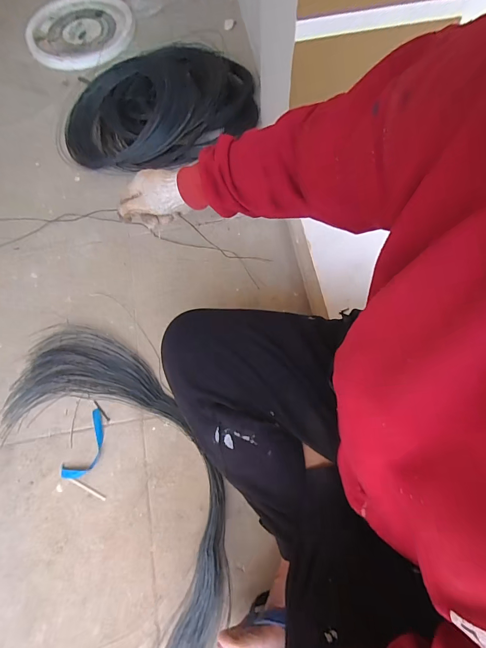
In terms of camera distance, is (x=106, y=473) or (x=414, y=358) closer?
(x=414, y=358)

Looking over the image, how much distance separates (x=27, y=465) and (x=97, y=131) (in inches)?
27.67

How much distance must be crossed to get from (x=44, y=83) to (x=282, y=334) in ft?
3.04

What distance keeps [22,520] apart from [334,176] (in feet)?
2.26

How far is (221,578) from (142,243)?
61.1 cm

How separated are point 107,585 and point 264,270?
0.59 metres

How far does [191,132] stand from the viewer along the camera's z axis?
2.448 ft

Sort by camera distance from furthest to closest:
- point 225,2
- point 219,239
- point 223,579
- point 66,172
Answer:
point 225,2 → point 66,172 → point 219,239 → point 223,579

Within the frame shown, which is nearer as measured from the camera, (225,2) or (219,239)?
(219,239)

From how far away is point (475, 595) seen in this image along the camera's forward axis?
0.20 metres

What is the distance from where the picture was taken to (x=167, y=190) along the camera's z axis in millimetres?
468

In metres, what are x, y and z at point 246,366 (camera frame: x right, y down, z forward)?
(0.004, 0.054, 0.432)

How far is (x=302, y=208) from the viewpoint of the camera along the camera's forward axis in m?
0.41

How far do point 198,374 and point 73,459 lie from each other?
0.34m

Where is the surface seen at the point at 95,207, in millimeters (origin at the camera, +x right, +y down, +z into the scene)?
(-317, -249, 734)

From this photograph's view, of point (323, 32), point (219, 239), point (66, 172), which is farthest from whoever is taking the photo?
point (66, 172)

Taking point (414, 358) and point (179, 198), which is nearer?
point (414, 358)

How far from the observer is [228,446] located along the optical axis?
0.44 meters

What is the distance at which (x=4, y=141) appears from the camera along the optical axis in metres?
0.82

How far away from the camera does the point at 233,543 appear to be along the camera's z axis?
543 mm

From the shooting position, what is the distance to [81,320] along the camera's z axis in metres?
0.66

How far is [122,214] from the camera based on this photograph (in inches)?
20.67

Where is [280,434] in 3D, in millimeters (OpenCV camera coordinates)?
(50, 148, 457)
